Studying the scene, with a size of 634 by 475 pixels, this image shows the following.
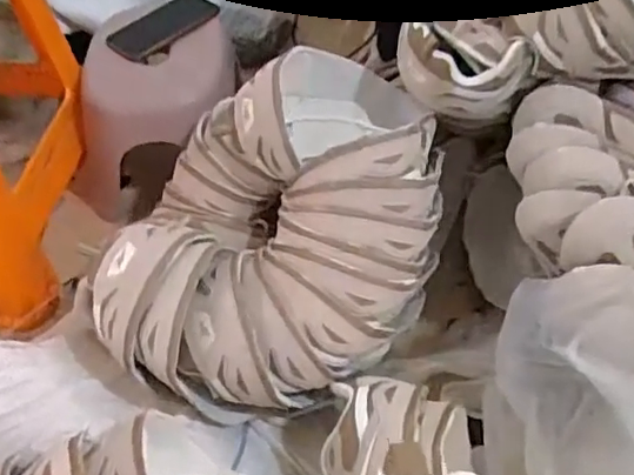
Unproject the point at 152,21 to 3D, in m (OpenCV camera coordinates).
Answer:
(-0.236, -0.310, 0.962)

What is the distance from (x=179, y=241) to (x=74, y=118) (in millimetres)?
384

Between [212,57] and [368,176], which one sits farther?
[212,57]

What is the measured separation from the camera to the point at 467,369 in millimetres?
711

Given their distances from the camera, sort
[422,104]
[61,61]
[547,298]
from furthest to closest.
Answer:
[61,61] > [422,104] > [547,298]

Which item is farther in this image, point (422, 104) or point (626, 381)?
point (422, 104)

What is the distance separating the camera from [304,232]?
696 mm

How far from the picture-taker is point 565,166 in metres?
0.698

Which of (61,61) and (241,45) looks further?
(241,45)

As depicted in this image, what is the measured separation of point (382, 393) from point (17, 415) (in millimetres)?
351

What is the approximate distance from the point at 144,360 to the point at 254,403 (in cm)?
11.3

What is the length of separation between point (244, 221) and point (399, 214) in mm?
212

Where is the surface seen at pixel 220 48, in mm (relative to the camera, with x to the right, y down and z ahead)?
(-143, -279, 996)

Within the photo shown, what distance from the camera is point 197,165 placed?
2.692ft

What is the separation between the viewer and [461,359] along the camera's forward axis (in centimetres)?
71.8

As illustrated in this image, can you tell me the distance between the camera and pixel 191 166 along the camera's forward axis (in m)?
0.825

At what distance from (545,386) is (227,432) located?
0.311m

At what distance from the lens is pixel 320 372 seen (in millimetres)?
669

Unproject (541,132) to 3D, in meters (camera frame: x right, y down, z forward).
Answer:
(0.228, -0.107, 0.704)

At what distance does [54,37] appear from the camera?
0.888m

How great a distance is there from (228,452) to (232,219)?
0.267 meters

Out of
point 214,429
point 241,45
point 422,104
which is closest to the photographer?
point 214,429

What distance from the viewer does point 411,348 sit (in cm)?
84.9
